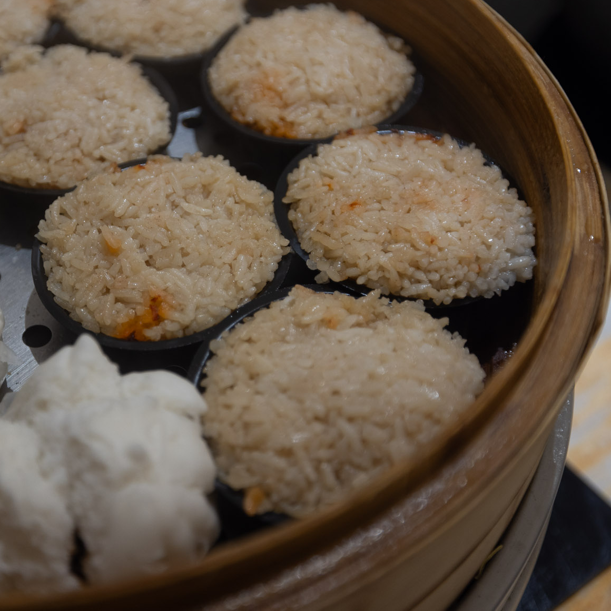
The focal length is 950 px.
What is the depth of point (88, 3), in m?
0.383
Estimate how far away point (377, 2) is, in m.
0.358
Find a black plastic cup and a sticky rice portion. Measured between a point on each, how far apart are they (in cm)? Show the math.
Black plastic cup: at (134, 348), depth ≈ 27.3 cm
Sticky rice portion: at (330, 394), depth ≈ 24.7 cm
Difference across the image ≈ 5.4 cm
Depth difference = 27.3 − 24.7 = 2.6 cm
Straight-line distance = √(difference across the image² + depth difference²) = √(5.4² + 2.6²) = 6.0 cm
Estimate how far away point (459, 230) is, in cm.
28.8
